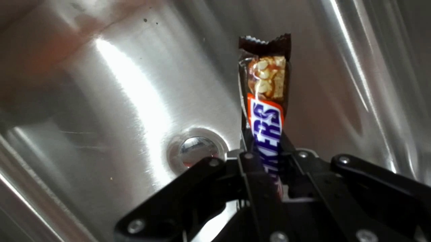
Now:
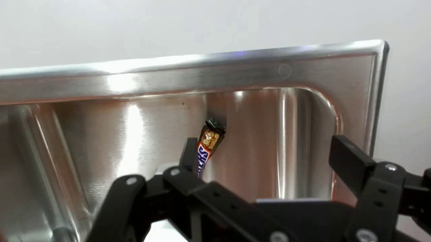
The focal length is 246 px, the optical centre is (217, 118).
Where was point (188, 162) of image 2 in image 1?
on the gripper
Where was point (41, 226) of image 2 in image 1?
out of view
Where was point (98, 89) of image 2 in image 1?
out of view
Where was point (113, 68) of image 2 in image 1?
out of view
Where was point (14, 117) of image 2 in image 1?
out of view
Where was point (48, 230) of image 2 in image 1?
out of view
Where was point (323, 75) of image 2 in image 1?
out of view
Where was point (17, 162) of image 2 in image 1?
out of view
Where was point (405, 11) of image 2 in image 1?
out of view
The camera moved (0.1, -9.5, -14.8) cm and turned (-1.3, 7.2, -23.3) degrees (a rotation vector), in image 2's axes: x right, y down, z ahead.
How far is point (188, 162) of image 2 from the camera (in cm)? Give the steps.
In image 1: it moves with the camera, so can't triangulate
Estimated depth ≈ 12.3 cm
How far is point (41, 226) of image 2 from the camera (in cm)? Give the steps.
In image 1: out of view, so can't triangulate
Estimated depth ≈ 37.9 cm
